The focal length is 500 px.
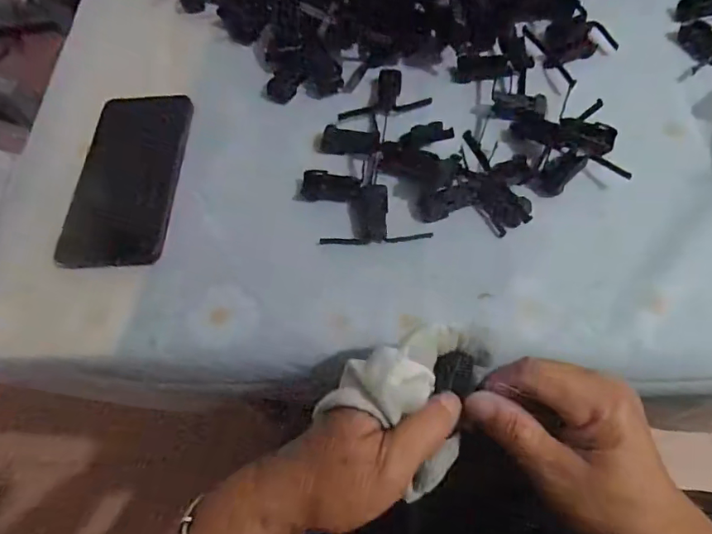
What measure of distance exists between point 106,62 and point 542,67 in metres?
0.402

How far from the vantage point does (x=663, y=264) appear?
0.343m

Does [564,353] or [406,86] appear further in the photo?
[406,86]

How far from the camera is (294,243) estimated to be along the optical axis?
0.382 meters

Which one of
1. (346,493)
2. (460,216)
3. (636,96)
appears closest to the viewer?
(346,493)

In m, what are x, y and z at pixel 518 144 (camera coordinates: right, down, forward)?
(0.133, -0.100, 0.398)

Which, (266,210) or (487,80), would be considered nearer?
(266,210)

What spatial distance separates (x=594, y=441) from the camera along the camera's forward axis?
8.62 inches

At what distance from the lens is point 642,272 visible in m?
0.342

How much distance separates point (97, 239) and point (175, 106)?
0.469 feet

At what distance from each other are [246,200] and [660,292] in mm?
313

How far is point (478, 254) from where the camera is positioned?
363 mm

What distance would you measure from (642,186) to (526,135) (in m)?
0.100

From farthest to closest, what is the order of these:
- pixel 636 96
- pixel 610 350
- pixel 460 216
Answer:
1. pixel 636 96
2. pixel 460 216
3. pixel 610 350

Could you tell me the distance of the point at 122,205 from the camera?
1.329 ft

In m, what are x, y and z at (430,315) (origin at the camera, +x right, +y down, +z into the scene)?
(0.053, 0.034, 0.345)

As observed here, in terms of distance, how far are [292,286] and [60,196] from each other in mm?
208

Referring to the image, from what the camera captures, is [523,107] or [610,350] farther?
[523,107]

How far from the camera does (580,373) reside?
0.235 metres

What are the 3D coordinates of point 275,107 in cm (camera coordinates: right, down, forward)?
(-6.9, -13.9, 44.7)

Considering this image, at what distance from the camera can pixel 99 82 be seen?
471mm

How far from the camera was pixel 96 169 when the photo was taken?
0.423 metres

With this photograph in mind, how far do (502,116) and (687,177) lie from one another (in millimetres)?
158
